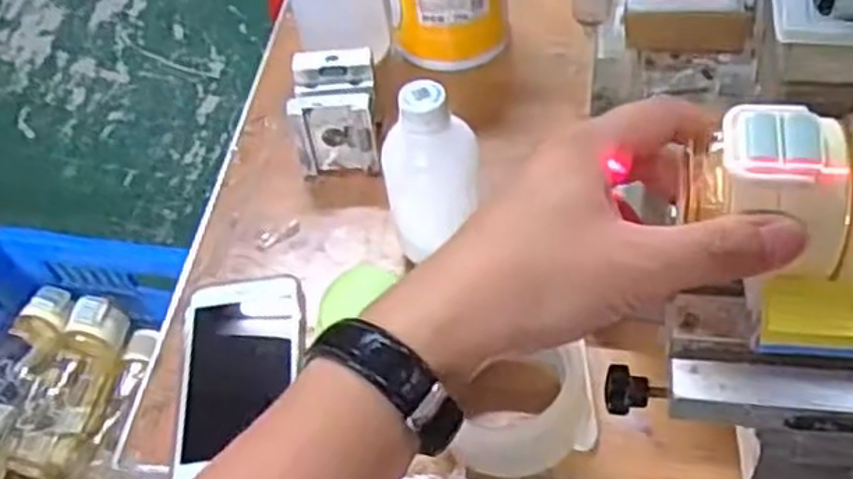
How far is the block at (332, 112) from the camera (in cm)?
69.4
